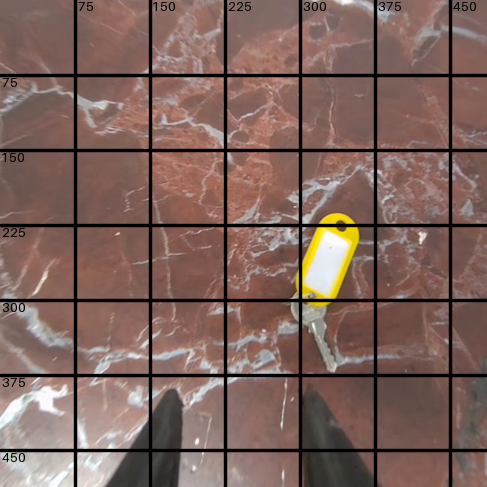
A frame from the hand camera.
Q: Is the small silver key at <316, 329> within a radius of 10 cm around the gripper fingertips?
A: yep
